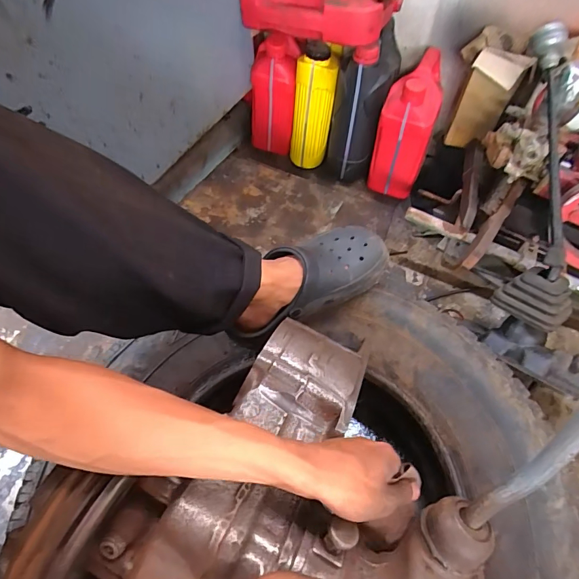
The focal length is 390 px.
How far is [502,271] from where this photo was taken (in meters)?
0.853

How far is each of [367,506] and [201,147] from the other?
0.948 m

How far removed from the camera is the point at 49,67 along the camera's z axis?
1.651ft

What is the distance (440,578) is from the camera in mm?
347

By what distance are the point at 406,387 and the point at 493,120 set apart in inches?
24.20

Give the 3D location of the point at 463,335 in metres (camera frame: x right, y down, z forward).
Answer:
(0.261, 0.068, 0.586)

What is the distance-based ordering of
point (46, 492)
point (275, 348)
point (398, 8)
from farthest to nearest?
point (398, 8) → point (275, 348) → point (46, 492)

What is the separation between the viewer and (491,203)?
2.448ft

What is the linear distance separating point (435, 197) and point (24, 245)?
2.796 ft

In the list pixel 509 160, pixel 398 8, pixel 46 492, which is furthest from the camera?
pixel 398 8

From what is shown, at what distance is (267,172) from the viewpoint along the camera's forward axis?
3.433 feet

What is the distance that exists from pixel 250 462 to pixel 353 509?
9.1 cm

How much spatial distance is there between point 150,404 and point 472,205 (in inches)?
27.37

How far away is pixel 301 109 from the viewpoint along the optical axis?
92.1 centimetres

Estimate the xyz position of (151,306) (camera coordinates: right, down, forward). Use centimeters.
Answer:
(-14.1, 1.8, 40.0)

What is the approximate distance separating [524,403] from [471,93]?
625mm

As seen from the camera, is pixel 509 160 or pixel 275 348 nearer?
pixel 275 348

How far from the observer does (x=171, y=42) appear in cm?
82.9

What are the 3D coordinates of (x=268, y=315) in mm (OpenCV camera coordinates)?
(-30, 37, 556)

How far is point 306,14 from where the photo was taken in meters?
0.774

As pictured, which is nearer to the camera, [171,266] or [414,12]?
[171,266]

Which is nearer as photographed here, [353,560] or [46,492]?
[46,492]

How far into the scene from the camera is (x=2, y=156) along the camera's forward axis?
0.251 meters
